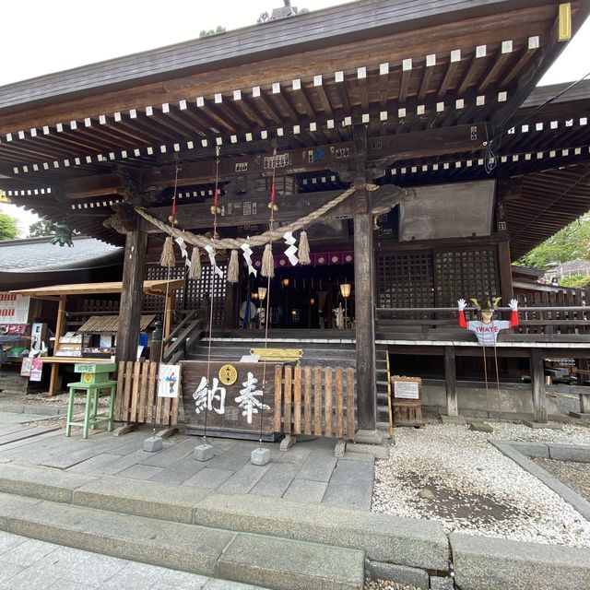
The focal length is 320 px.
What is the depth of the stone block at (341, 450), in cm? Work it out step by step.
Edges: (341, 440), (338, 458)
True size ~ 23.5 cm
Size in pixels = sqrt((341 - 338)**2 + (458 - 440)**2) = 18 px
Depth = focal length * true size / size in pixels = 320 * 23.5 / 18 = 417.8 cm
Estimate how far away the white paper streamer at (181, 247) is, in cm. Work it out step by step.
Edges: (178, 237), (186, 257)
True size ~ 36.9 cm
Size in pixels = sqrt((186 - 178)**2 + (257 - 237)**2) = 22 px
Depth = focal length * true size / size in pixels = 320 * 36.9 / 22 = 536.7 cm
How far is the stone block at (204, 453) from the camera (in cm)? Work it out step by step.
Edges: (193, 452), (214, 452)
True size ~ 24.9 cm
Size in pixels = 214 - 193 = 21 px
Depth = focal length * true size / size in pixels = 320 * 24.9 / 21 = 379.4 cm
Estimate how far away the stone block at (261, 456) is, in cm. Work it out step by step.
Edges: (250, 456), (270, 456)
True size ~ 24.1 cm
Size in pixels = 270 - 250 = 20 px
Depth = focal length * true size / size in pixels = 320 * 24.1 / 20 = 385.6 cm
